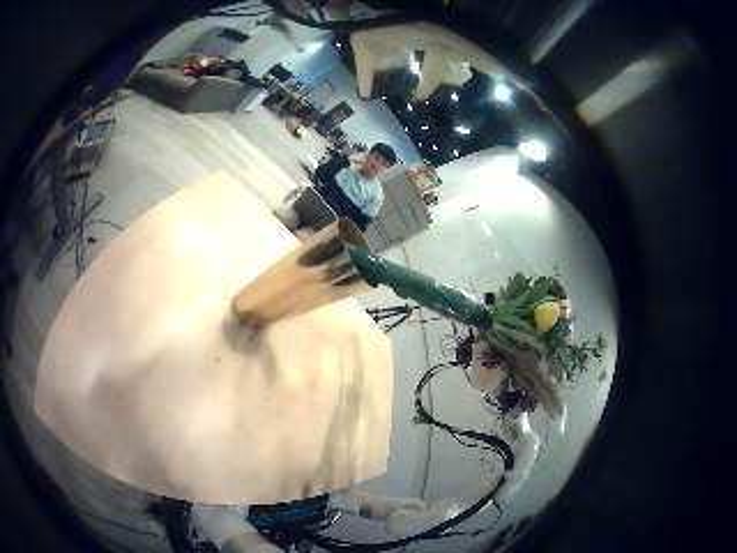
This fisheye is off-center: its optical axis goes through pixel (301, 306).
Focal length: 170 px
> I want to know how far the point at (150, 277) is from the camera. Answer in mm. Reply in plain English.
I'd estimate 241 mm.
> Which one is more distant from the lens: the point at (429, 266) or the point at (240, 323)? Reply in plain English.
The point at (429, 266) is deeper.
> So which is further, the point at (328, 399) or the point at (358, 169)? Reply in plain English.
The farther one is the point at (358, 169).
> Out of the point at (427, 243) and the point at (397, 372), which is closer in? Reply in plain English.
The point at (397, 372) is nearer the lens.
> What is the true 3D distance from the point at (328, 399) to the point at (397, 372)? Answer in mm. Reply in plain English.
About 1143 mm.
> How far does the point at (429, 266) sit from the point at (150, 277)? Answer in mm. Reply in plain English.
Estimated: 2139 mm.
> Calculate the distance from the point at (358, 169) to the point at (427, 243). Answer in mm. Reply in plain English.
Looks like 1353 mm.
